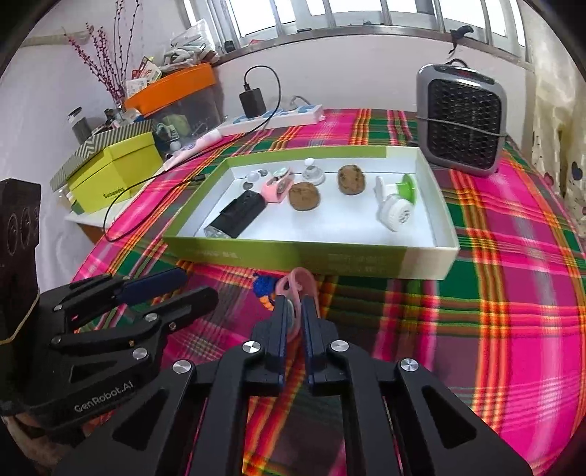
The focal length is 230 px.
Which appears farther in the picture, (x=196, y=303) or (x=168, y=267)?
(x=168, y=267)

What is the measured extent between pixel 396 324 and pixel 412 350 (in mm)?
21

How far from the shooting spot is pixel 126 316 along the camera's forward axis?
0.179 m

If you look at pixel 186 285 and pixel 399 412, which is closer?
pixel 399 412

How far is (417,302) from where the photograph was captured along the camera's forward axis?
0.434 feet

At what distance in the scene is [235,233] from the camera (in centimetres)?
20.8

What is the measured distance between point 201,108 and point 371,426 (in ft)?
2.346

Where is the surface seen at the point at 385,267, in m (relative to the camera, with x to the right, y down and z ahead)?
(0.063, 0.015, 0.142)

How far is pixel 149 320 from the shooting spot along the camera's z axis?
0.093m

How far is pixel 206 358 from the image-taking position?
13.8 centimetres

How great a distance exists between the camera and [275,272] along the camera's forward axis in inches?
6.94

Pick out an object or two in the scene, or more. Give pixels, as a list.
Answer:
- pink keychain toy (299, 284)

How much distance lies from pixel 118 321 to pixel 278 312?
195 millimetres

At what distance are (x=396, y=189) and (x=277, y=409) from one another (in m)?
0.189

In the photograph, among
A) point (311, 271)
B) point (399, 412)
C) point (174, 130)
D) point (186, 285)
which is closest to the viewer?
point (399, 412)

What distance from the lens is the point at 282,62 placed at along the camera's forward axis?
45.5 centimetres

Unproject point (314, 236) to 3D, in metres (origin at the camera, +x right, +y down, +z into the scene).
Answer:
(0.020, -0.008, 0.194)

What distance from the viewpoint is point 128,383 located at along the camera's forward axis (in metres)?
0.059
